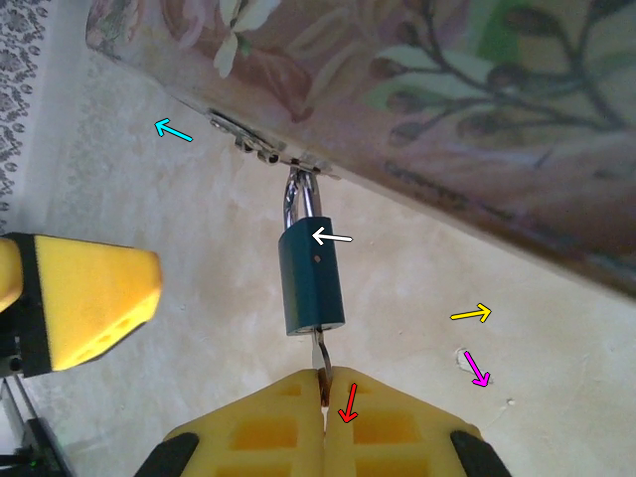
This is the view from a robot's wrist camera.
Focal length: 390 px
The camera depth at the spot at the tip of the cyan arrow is 31 cm.
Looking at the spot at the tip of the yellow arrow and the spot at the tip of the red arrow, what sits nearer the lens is the spot at the tip of the red arrow.
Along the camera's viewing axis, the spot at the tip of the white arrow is 9 cm out.
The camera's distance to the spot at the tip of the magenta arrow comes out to 11 cm.
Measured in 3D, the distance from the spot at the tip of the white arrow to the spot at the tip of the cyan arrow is 28 cm.
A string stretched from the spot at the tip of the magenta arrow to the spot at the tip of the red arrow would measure 6 cm.
